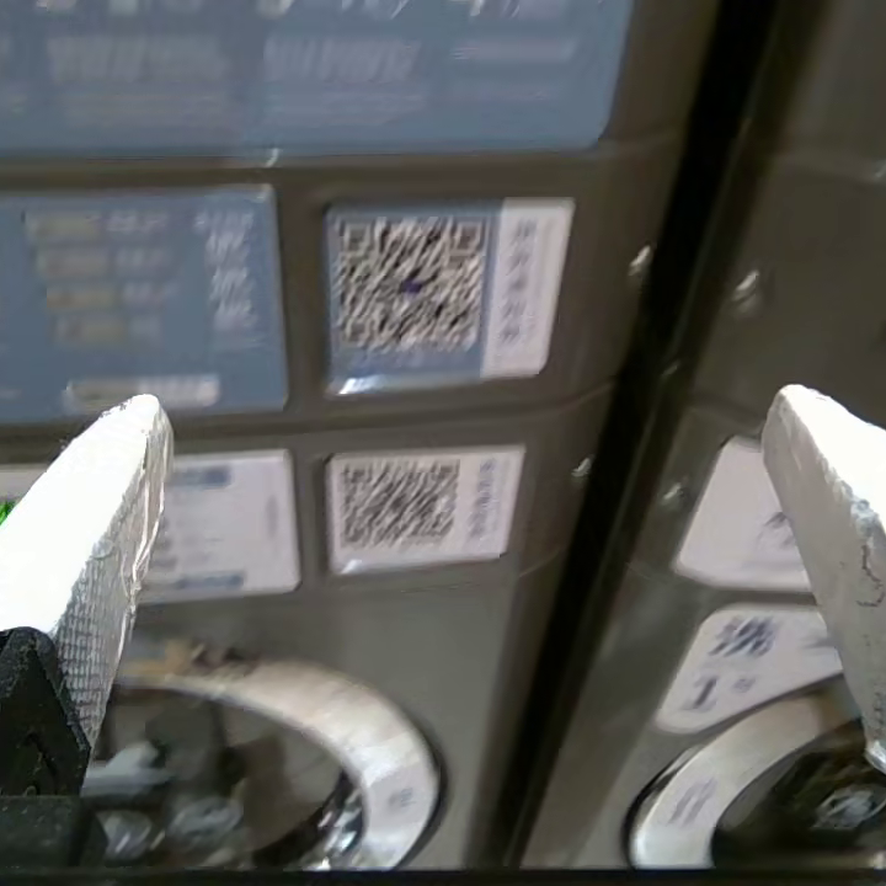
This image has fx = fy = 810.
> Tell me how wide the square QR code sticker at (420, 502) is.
10.2 centimeters
